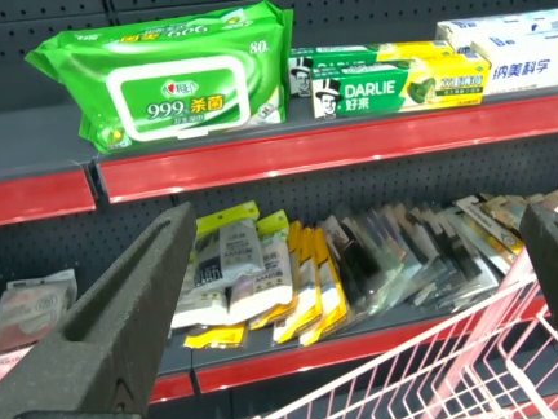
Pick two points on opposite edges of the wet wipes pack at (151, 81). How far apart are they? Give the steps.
Physical span ≈ 18.6 cm
Edge pixels: (72, 94), (286, 61)
Span in the image = √((286 − 72)² + (94 − 61)²) = 217 px
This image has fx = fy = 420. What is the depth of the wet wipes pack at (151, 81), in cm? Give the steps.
Depth = focal length × physical span ÷ span in the image = 420 × 18.6 ÷ 217 = 36.0 cm
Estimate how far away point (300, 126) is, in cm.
41.6
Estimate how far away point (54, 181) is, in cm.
39.6
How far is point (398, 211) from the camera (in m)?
0.87
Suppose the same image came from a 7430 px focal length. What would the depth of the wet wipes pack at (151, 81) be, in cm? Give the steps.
Depth = focal length × physical span ÷ span in the image = 7430 × 18.6 ÷ 217 = 636.9 cm
